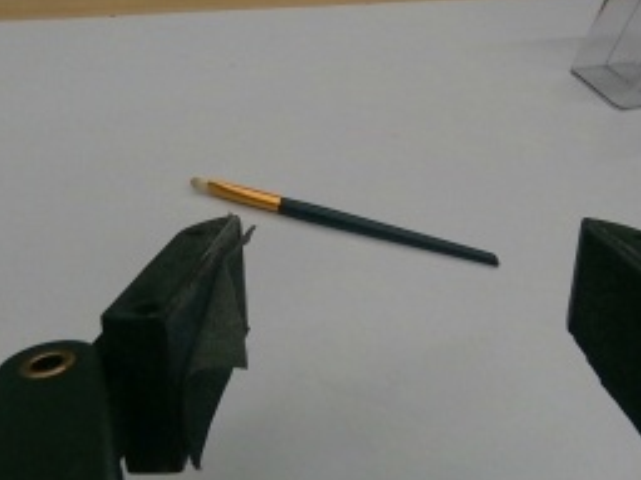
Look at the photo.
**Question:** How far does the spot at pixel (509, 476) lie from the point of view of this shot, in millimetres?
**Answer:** Approximately 186 millimetres.

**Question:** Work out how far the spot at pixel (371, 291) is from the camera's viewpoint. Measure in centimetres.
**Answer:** 23.4 centimetres from the camera.

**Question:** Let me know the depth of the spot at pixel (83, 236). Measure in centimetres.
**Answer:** Close to 23.2 centimetres.

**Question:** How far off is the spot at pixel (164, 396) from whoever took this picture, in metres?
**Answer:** Looks like 0.073 metres.

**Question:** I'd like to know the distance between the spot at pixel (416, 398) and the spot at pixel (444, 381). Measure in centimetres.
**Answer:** About 1.4 centimetres.

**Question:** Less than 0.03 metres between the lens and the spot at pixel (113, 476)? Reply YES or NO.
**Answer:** NO

